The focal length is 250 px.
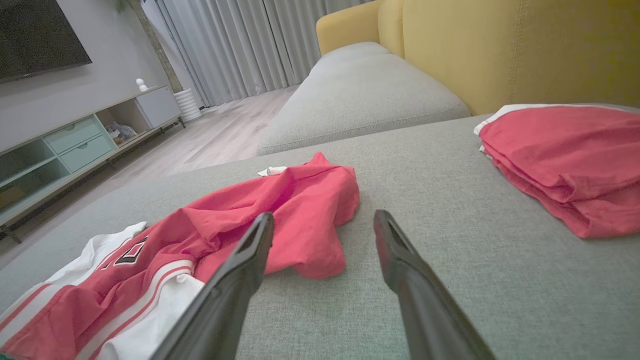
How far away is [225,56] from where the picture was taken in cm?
337.3

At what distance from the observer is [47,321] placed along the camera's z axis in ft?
0.558

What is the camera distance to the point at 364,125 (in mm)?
588

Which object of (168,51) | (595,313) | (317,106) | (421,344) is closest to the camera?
(421,344)

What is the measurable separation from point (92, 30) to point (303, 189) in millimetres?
3361

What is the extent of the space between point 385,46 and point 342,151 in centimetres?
187.7

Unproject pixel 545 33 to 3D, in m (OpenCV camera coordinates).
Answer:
(0.387, -0.286, 0.401)

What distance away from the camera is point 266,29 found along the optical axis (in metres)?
3.151

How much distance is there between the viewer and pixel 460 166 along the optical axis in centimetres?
26.8

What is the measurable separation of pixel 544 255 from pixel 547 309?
4.2 centimetres

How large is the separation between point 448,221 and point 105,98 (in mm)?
3174

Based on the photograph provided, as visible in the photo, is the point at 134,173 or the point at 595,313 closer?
the point at 595,313

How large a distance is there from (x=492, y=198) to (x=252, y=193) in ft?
0.800

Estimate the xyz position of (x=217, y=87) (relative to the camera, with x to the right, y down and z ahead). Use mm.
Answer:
(-1516, -1664, 3610)

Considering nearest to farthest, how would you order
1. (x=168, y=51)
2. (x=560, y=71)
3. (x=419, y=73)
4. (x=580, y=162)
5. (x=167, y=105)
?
1. (x=580, y=162)
2. (x=560, y=71)
3. (x=419, y=73)
4. (x=167, y=105)
5. (x=168, y=51)

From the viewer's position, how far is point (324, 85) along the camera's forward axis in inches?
36.42

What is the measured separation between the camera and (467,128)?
35.8 centimetres

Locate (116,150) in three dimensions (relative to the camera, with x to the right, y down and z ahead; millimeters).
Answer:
(-1725, -421, 2036)

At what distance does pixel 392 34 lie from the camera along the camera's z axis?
150.8 centimetres

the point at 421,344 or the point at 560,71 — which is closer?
the point at 421,344

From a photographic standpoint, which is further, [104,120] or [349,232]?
[104,120]

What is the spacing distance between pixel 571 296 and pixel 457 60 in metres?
0.688

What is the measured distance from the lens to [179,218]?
0.245 meters
